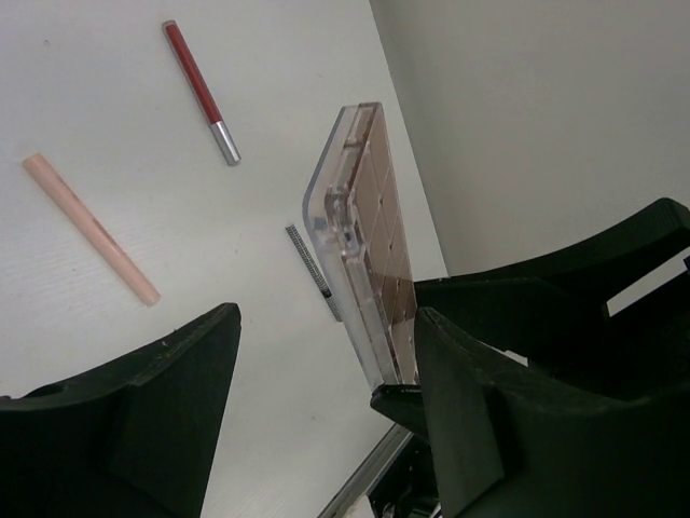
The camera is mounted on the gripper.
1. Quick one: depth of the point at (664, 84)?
~0.533 m
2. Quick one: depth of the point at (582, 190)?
~0.630 m
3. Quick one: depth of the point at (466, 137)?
~0.702 m
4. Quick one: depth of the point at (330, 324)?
~0.485 m
